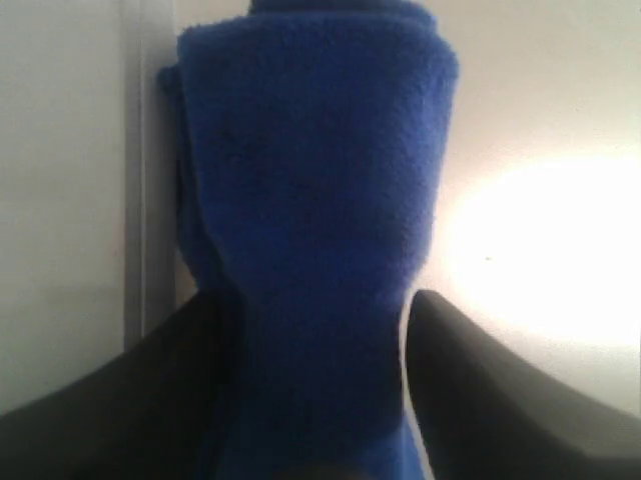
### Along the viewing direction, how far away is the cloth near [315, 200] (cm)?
9.9 cm

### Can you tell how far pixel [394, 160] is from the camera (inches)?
3.9 in

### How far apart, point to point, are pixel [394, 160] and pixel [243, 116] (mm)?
31 mm

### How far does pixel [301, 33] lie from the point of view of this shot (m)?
0.093 m

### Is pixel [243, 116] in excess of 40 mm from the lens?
yep

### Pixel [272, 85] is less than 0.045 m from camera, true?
nope

